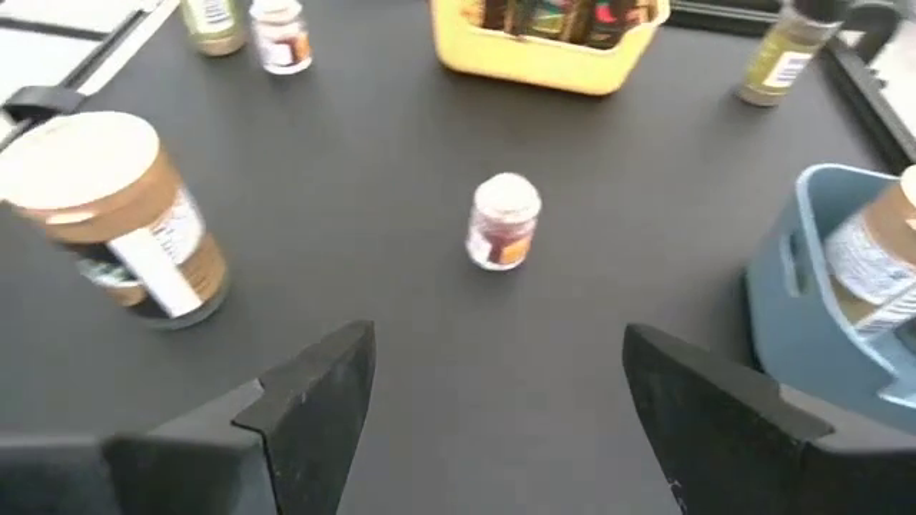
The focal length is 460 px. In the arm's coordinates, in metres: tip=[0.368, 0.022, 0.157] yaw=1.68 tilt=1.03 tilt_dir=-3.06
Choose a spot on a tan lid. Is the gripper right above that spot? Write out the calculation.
Tan lid: at (78, 158)
Where the gripper would land: (464, 490)
Error right in the image ≈ -0.170 m
Error up in the image ≈ 0.099 m
Image right, in the arm's axes = (cos(yaw), sin(yaw)) = (cos(1.68), sin(1.68)) = (-0.109, 0.994)
Image up, in the arm's axes = (-sin(yaw), cos(yaw)) = (-0.994, -0.109)
Move = error right × image right + error up × image up = -0.170 × (-0.109, 0.994) + 0.099 × (-0.994, -0.109) = (-0.080, -0.180) m
Goal = tip + move = (0.368, 0.022) + (-0.080, -0.180) = (0.288, -0.158) m
Distance to move = √((-0.080)² + (-0.180)²) = 0.197 m
Lined up (within 0.02 m)? 0.197 ≥ 0.02, so no
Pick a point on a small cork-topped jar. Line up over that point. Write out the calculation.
Small cork-topped jar: at (93, 185)
Where the gripper would land: (464, 490)
Error right in the image ≈ -0.159 m
Error up in the image ≈ 0.086 m
Image right, in the arm's axes = (cos(yaw), sin(yaw)) = (cos(1.68), sin(1.68)) = (-0.109, 0.994)
Image up, in the arm's axes = (-sin(yaw), cos(yaw)) = (-0.994, -0.109)
Move = error right × image right + error up × image up = -0.159 × (-0.109, 0.994) + 0.086 × (-0.994, -0.109) = (-0.068, -0.167) m
Goal = tip + move = (0.368, 0.022) + (-0.068, -0.167) = (0.300, -0.145) m
Distance to move = √((-0.068)² + (-0.167)²) = 0.180 m
Already lined up (within 0.02 m)? 0.180 ≥ 0.02, so no
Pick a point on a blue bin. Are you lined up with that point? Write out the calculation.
Blue bin: at (853, 371)
Where the gripper would land: (464, 490)
Error right in the image ≈ 0.192 m
Error up in the image ≈ 0.045 m
Image right, in the arm's axes = (cos(yaw), sin(yaw)) = (cos(1.68), sin(1.68)) = (-0.109, 0.994)
Image up, in the arm's axes = (-sin(yaw), cos(yaw)) = (-0.994, -0.109)
Move = error right × image right + error up × image up = 0.192 × (-0.109, 0.994) + 0.045 × (-0.994, -0.109) = (-0.066, 0.186) m
Goal = tip + move = (0.368, 0.022) + (-0.066, 0.186) = (0.302, 0.208) m
Distance to move = √((-0.066)² + 0.186²) = 0.197 m
Lined up (within 0.02 m)? 0.197 ≥ 0.02, so no
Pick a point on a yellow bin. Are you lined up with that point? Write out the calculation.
Yellow bin: at (530, 59)
Where the gripper would land: (464, 490)
Error right in the image ≈ 0.057 m
Error up in the image ≈ 0.343 m
Image right, in the arm's axes = (cos(yaw), sin(yaw)) = (cos(1.68), sin(1.68)) = (-0.109, 0.994)
Image up, in the arm's axes = (-sin(yaw), cos(yaw)) = (-0.994, -0.109)
Move = error right × image right + error up × image up = 0.057 × (-0.109, 0.994) + 0.343 × (-0.994, -0.109) = (-0.347, 0.019) m
Goal = tip + move = (0.368, 0.022) + (-0.347, 0.019) = (0.021, 0.041) m
Distance to move = √((-0.347)² + 0.019²) = 0.348 m
Lined up (within 0.02 m)? 0.348 ≥ 0.02, so no
